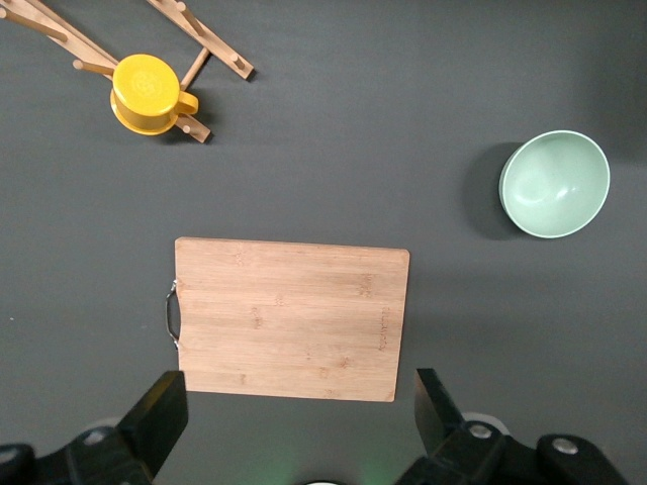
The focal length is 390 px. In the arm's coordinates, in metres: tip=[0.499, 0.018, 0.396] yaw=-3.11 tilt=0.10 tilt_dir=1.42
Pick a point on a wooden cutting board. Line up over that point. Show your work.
Wooden cutting board: pixel (291, 315)
Going straight down, the gripper lands at: (324, 238)
Error right in the image ≈ -0.051 m
Error up in the image ≈ -0.112 m
Image right, in the arm's axes = (cos(yaw), sin(yaw)) = (cos(-3.11), sin(-3.11)) = (-1.000, -0.032)
Image up, in the arm's axes = (-sin(yaw), cos(yaw)) = (0.032, -1.000)
Move = error right × image right + error up × image up = -0.051 × (-1.000, -0.032) + (-0.112) × (0.032, -1.000) = (0.047, 0.114) m
Target = tip + move = (0.499, 0.018) + (0.047, 0.114) = (0.546, 0.132) m
Distance to move = √(0.047² + 0.114²) = 0.123 m
Lined up before the move (within 0.02 m)? 0.123 ≥ 0.02, so no
